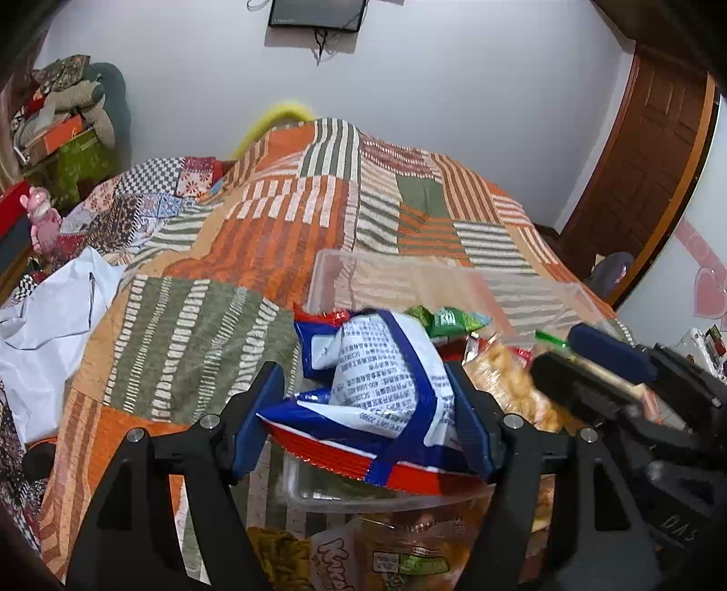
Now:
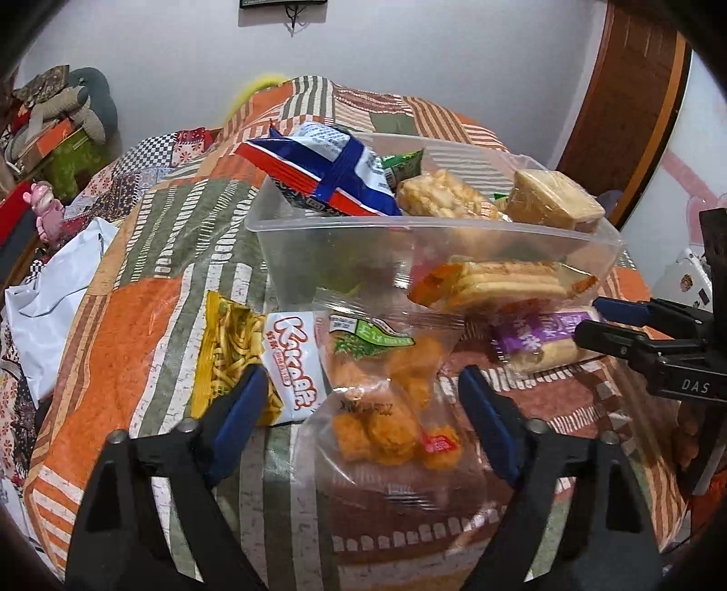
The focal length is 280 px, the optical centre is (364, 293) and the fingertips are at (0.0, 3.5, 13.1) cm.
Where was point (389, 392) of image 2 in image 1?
out of view
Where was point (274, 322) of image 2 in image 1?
[317, 546]
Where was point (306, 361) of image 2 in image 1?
[348, 574]
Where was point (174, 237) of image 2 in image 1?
[171, 369]
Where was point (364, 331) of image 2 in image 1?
[405, 565]
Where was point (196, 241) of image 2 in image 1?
[198, 383]
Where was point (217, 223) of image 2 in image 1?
[223, 364]
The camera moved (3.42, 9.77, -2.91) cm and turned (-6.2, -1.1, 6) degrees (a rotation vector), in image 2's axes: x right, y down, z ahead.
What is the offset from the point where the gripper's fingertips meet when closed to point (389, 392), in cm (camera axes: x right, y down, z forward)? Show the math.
Match in image 1: out of view, so can't triangulate
Depth ≈ 10.3 cm
Right of the camera ≈ 0.9 cm
Down from the camera ≈ 3.8 cm
Offset = (right, down, depth) - fingertips = (0.9, 3.8, 10.3) - (0.0, 3.5, 13.1) = (0.9, 0.3, -2.8) cm
If I closed now, would that point be between the fingertips? maybe
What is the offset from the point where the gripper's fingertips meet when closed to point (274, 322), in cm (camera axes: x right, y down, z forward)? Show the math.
Match in image 1: (317, 546)
Lens distortion: too large to triangulate
Depth ≈ 13.3 cm
Right of the camera ≈ -4.5 cm
Down from the camera ≈ 1.4 cm
Offset = (right, down, depth) - fingertips = (-4.5, 1.4, 13.3) - (0.0, 3.5, 13.1) = (-4.5, -2.1, 0.2) cm
If I closed now, would that point be between the fingertips? no
